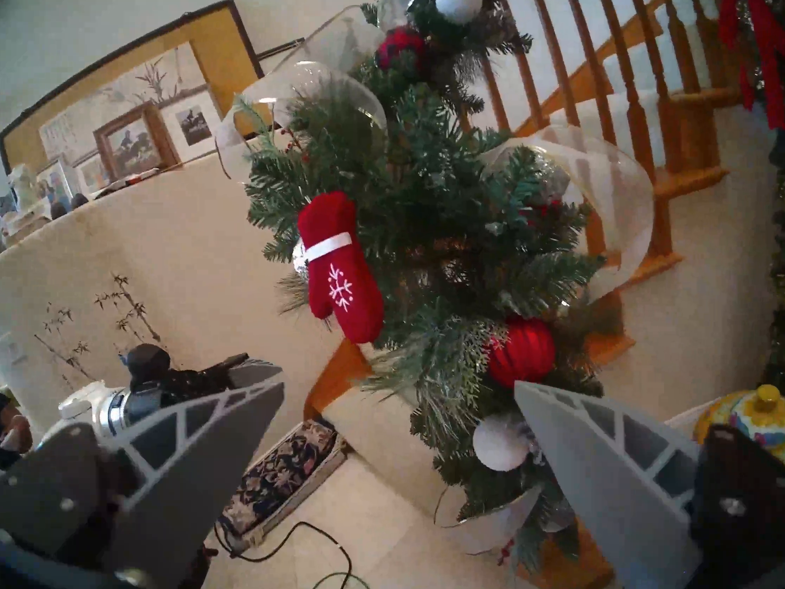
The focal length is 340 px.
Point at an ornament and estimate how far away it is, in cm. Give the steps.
Location: (344, 289)
Opposite edges: (315, 198), (358, 343)
Apparent size = sqrt((358 - 315)^2 + (343 - 198)^2) = 151 px
True size ≈ 12.5 cm
Distance from the camera = focal length * true size / apparent size = 340 * 12.5 / 151 = 28.1 cm
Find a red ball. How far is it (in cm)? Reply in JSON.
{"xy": [525, 356], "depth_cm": 32.1}
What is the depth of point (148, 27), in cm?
132.7
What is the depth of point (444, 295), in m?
0.338
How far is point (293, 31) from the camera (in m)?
1.526
